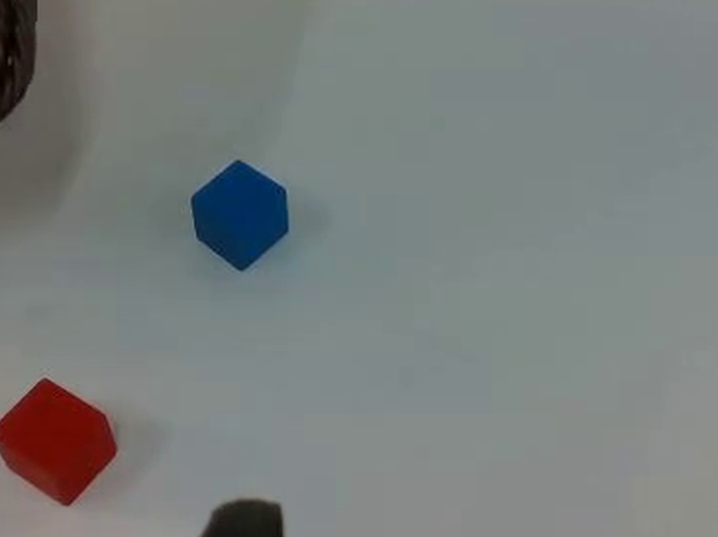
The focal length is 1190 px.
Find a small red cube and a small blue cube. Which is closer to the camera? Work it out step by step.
Small red cube: pixel (55, 438), depth ≈ 42.4 cm
Small blue cube: pixel (240, 212), depth ≈ 49.2 cm
Compare the depths: 42.4 < 49.2
Answer: small red cube
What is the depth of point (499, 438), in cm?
45.1
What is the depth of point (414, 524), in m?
0.429
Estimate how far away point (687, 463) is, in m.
0.442
